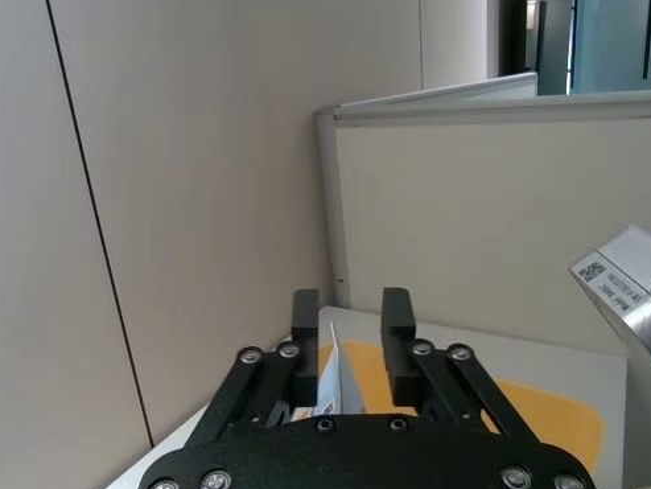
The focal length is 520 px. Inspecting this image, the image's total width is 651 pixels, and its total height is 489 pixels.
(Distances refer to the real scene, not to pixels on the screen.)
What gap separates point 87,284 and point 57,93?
7.40 inches

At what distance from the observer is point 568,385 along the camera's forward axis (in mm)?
701

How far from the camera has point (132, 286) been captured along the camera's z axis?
0.58m

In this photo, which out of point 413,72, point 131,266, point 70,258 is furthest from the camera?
point 413,72

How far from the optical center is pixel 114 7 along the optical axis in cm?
51.5

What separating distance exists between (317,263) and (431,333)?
23.6cm

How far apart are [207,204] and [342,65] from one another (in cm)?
41.3

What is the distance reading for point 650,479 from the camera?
2.510ft

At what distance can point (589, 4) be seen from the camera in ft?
8.97

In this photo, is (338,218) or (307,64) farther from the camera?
(338,218)

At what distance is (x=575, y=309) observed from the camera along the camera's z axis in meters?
0.77

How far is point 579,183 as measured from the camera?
2.341ft

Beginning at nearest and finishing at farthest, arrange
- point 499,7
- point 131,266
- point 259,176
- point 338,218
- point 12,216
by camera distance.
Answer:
point 12,216, point 131,266, point 259,176, point 338,218, point 499,7

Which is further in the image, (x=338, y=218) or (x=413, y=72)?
(x=413, y=72)

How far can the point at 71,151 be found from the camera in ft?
1.63

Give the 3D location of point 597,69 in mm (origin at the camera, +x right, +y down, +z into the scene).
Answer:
(1483, -954, 2791)

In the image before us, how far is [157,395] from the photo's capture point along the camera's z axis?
0.64 metres

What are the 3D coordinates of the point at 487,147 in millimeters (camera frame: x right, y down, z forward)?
(238, -142, 757)

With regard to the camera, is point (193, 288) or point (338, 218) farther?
point (338, 218)

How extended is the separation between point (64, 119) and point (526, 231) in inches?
24.52

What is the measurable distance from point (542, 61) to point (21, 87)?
2532mm

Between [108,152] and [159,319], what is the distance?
0.21 metres

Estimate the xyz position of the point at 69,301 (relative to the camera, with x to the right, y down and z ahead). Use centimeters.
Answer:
(-25.3, 5.7, 51.4)
